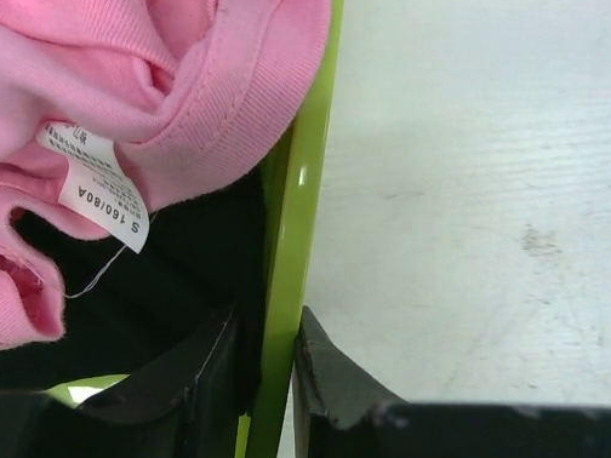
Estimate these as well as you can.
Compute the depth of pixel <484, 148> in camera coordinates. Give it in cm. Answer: 21.1 cm
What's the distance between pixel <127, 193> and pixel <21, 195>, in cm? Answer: 3.5 cm
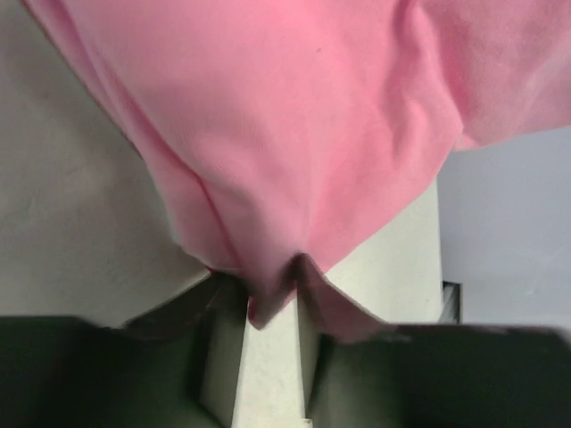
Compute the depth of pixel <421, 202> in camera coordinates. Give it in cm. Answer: 38.6 cm
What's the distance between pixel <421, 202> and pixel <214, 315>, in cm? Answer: 35.1 cm
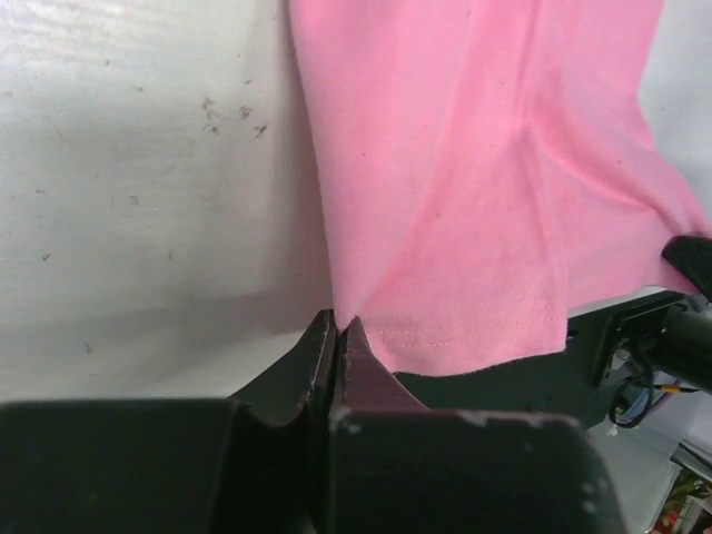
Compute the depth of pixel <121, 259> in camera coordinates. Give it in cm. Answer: 13.5 cm
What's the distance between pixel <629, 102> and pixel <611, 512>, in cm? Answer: 27.7 cm
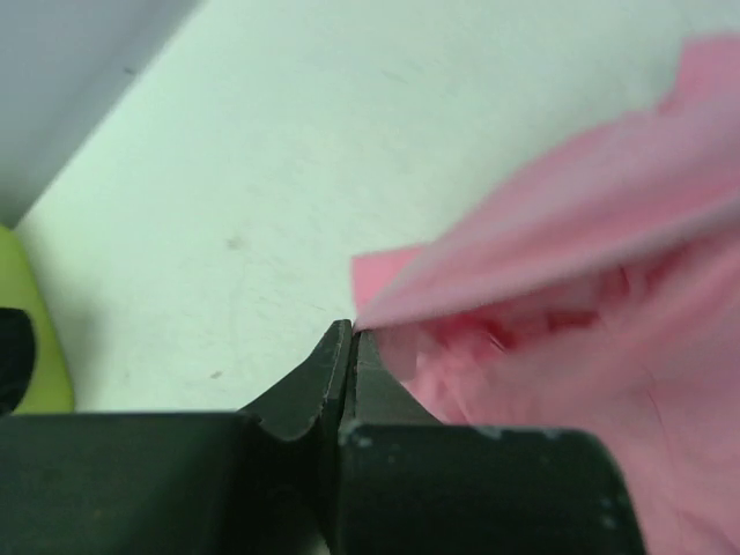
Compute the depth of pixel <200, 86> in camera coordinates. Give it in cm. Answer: 49.5 cm
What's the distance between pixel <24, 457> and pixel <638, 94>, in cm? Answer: 39.1 cm
